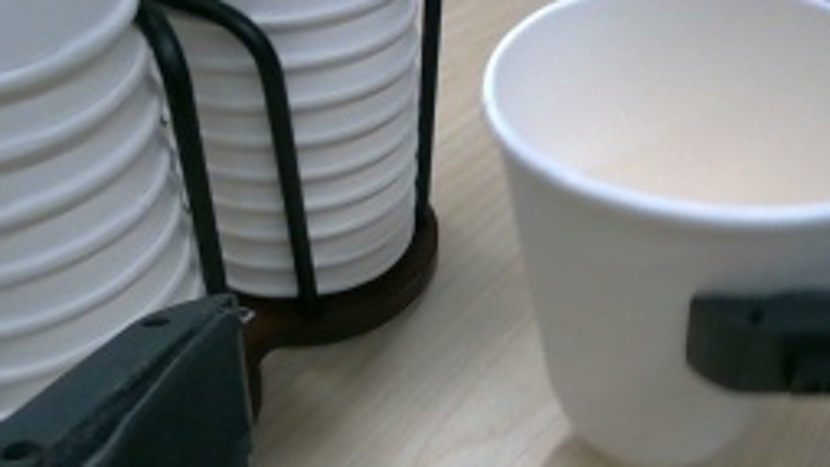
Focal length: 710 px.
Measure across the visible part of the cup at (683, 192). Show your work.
Physical span ≈ 8.2 cm
Edges: (496, 49), (807, 286)
Apparent span = √((807 - 496)² + (286 - 49)²) = 391 px
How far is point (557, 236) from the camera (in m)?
0.14
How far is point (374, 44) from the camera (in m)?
0.21
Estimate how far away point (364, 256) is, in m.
0.26
